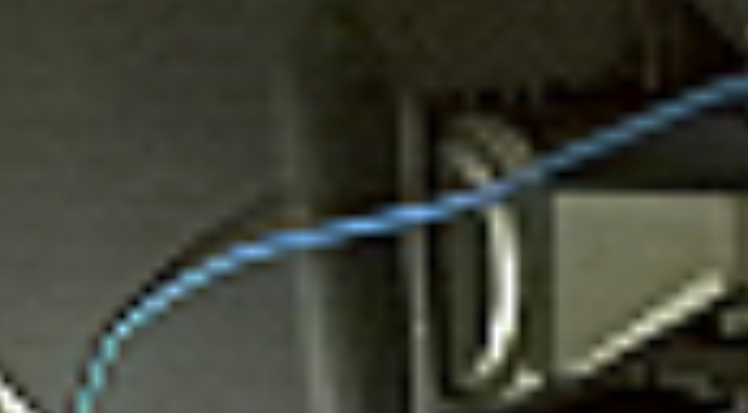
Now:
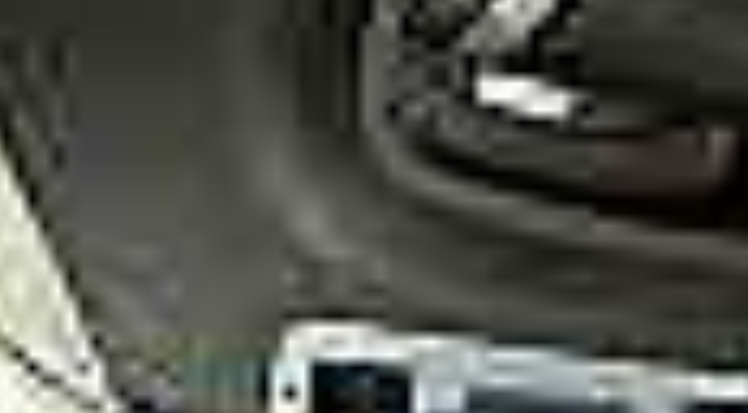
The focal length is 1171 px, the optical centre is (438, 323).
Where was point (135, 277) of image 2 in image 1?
out of view
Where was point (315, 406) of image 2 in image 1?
out of view
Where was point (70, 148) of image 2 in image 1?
out of view
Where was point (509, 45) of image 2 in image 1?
[519, 395]
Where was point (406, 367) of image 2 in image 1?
out of view
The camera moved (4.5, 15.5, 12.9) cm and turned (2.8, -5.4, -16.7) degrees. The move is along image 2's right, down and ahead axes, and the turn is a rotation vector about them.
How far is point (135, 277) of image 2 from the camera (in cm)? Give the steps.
Match in image 1: out of view, so can't triangulate
Estimated depth ≈ 38.7 cm
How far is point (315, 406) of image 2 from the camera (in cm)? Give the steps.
Match in image 1: out of view, so can't triangulate
Estimated depth ≈ 41.3 cm
